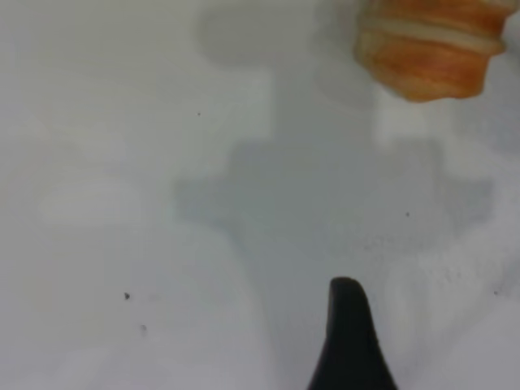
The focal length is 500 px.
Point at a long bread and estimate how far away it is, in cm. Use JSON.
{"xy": [426, 53], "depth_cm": 19.7}
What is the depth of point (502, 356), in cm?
26.9
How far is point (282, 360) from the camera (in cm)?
28.0
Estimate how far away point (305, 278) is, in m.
0.266
